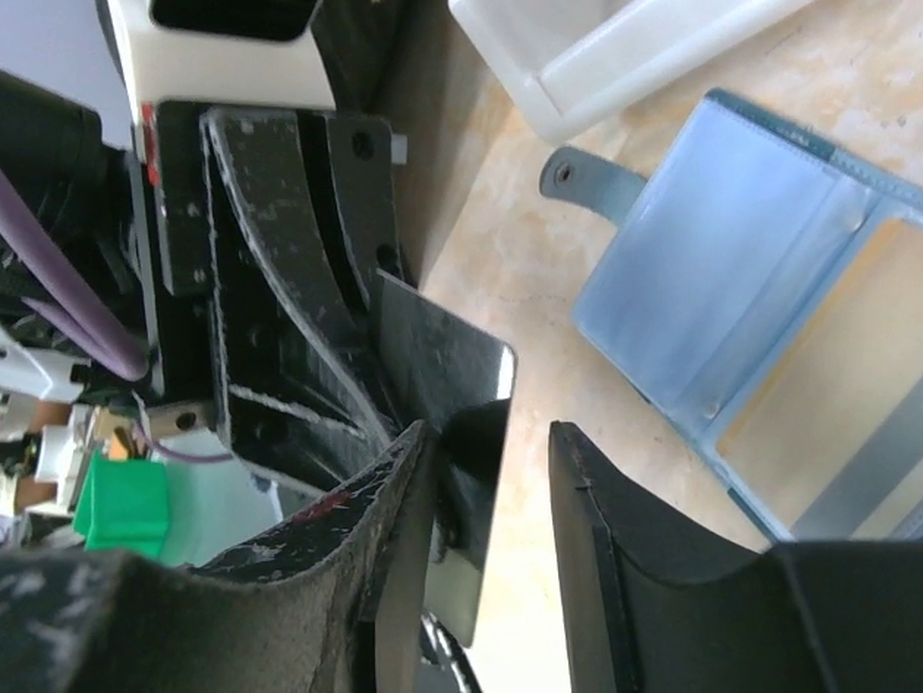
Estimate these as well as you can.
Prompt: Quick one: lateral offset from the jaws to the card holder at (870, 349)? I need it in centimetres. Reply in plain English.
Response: The arm's lateral step to align the jaws with the card holder at (870, 349) is 10.1 centimetres right.

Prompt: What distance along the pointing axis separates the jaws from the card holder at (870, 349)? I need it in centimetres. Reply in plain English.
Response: The gripper's remaining advance to be level with the card holder at (870, 349) is 2.8 centimetres.

